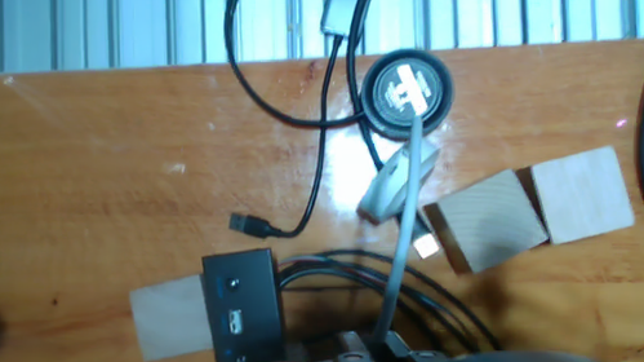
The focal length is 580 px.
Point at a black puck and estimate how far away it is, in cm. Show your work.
Pixel: (408, 83)
Opposite edges: (363, 107), (450, 79)
Size in pixels = √((450 − 363)² + (107 − 79)²) = 91 px
Physical size ≈ 6.0 cm
Depth = focal length × physical size ÷ size in pixels = 580 × 6.0 ÷ 91 = 38.2 cm
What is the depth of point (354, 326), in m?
0.413
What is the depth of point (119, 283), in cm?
43.3
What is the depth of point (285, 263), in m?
0.417
